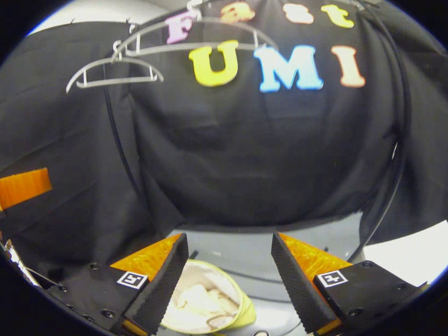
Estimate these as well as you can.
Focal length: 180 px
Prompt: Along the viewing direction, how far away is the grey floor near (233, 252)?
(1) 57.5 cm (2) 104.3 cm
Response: (2)

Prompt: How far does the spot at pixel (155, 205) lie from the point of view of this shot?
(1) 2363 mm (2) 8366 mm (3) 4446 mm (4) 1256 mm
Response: (4)

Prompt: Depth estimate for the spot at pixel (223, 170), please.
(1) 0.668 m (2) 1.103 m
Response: (2)

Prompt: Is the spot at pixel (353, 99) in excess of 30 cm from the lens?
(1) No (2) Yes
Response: (2)

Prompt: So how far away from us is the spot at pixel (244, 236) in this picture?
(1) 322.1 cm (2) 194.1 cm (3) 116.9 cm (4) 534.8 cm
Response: (3)

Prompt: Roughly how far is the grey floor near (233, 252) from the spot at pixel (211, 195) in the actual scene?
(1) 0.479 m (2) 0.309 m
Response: (1)

